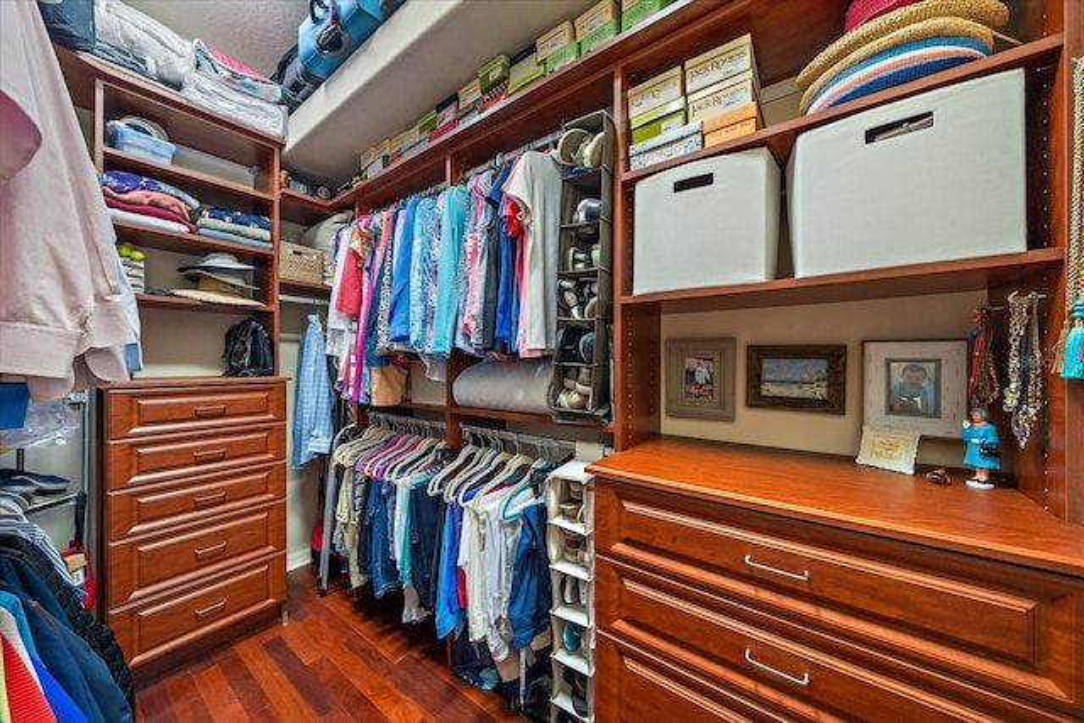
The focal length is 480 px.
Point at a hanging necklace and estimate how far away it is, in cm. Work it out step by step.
Location: (1023, 366)
Edges: (1022, 447), (1028, 293)
Size in the image = √((1028 - 1022)² + (447 - 293)²) = 154 px
Physical size ≈ 26.3 cm
Depth = focal length · physical size / size in the image = 480 · 26.3 / 154 = 82.0 cm
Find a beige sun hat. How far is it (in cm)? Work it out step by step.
Location: (900, 41)
Edges: (801, 95), (986, 26)
Size in the image = √((986 - 801)² + (95 - 26)²) = 197 px
Physical size ≈ 33.8 cm
Depth = focal length · physical size / size in the image = 480 · 33.8 / 197 = 82.4 cm
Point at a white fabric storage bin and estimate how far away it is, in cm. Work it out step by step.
Location: (913, 182)
Edges: (791, 227), (1023, 139)
Size in the image = √((1023 - 791)² + (227 - 139)²) = 248 px
Physical size ≈ 42.5 cm
Depth = focal length · physical size / size in the image = 480 · 42.5 / 248 = 82.3 cm
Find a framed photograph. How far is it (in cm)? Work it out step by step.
Location: (796, 378)
Edges: (746, 375), (846, 380)
Size in the image = √((846 - 746)² + (380 - 375)²) = 100 px
Physical size ≈ 24.6 cm
Depth = focal length · physical size / size in the image = 480 · 24.6 / 100 = 118.1 cm
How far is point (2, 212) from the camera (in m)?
0.571
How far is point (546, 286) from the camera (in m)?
1.291
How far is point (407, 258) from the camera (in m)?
1.550
